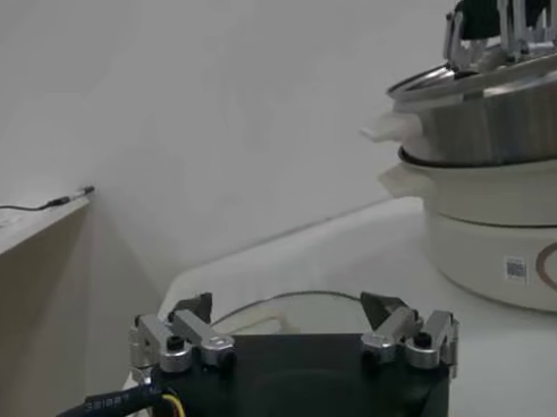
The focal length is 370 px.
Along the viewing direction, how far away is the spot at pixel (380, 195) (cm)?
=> Roughly 73.3 centimetres.
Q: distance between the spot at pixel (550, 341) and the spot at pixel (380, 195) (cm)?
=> Roughly 44.7 centimetres.
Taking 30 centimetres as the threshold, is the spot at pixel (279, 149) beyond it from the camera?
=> Yes.
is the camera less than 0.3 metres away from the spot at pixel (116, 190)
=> No.
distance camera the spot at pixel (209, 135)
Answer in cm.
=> Roughly 68.1 centimetres.
